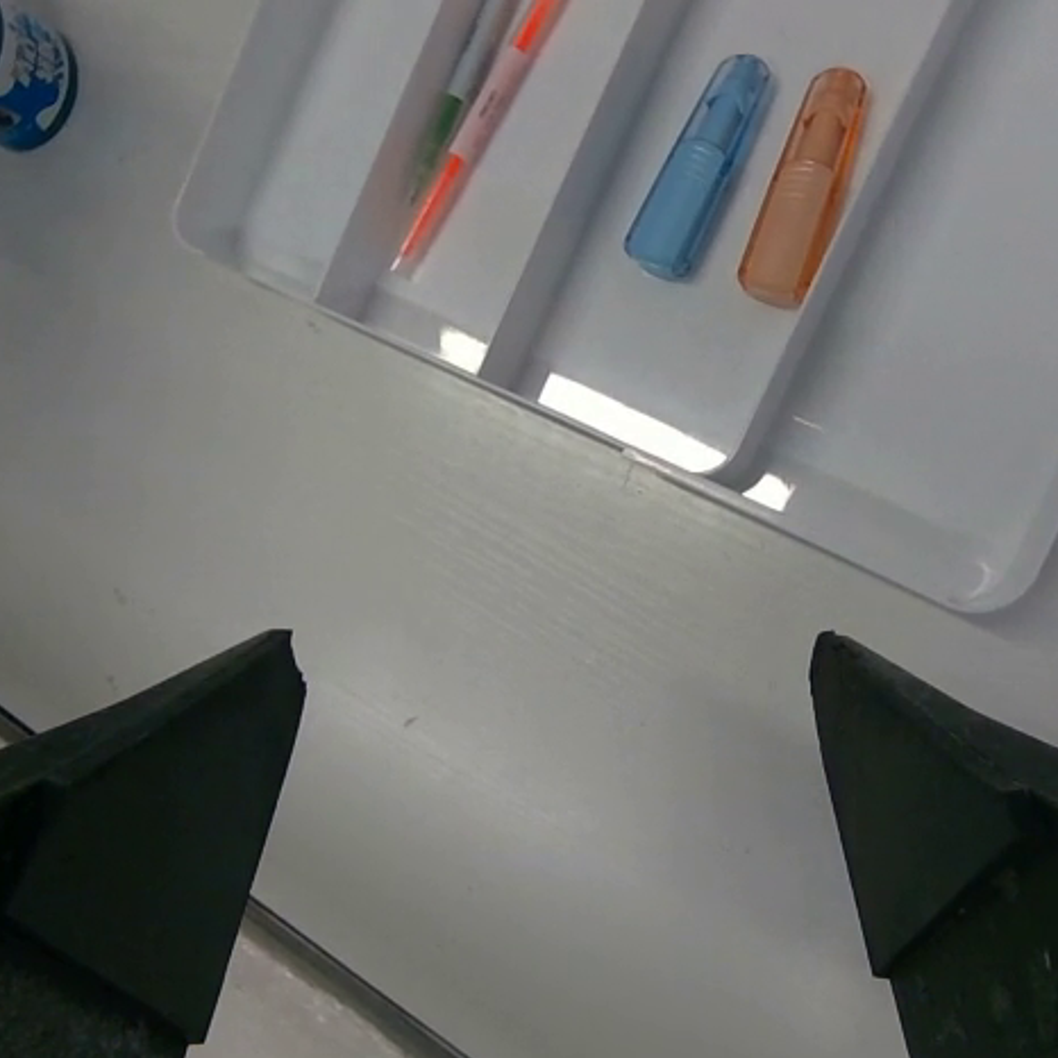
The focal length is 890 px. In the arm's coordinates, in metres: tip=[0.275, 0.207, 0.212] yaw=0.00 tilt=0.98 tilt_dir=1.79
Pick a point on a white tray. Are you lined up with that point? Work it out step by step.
White tray: pixel (1022, 296)
Going straight down, the gripper lands at: (739, 624)
Offset right in the image ≈ 0.100 m
Offset up in the image ≈ 0.113 m
Image right, in the arm's axes = (cos(yaw), sin(yaw)) = (cos(0.00), sin(0.00)) = (1.000, 0.000)
Image up, in the arm's axes = (-sin(yaw), cos(yaw)) = (0.000, 1.000)
Move = offset right * image right + offset up * image up = 0.100 * (1.000, 0.000) + 0.113 * (0.000, 1.000) = (0.100, 0.113) m
Target = tip + move = (0.275, 0.207) + (0.100, 0.113) = (0.375, 0.320) m
Distance to move = sqrt(0.100^2 + 0.113^2) = 0.151 m
Lined up (within 0.02 m)? 0.151 >= 0.02, so no
